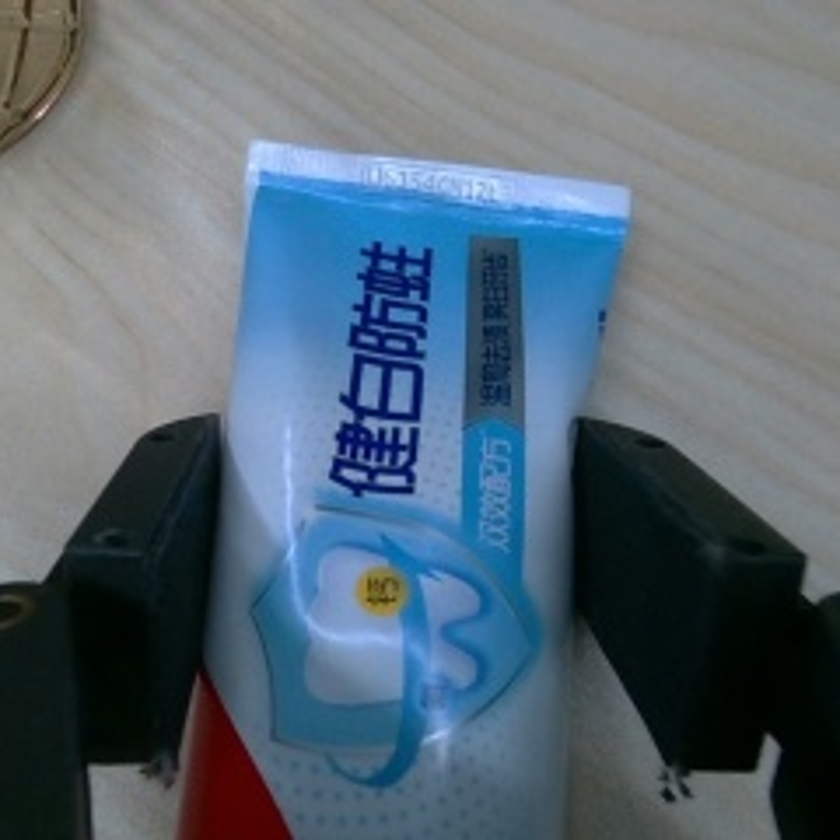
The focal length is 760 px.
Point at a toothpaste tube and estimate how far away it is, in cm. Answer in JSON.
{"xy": [432, 267], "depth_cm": 11.1}
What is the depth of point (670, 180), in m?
0.130
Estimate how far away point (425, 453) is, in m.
0.095
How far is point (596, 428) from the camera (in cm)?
8.8
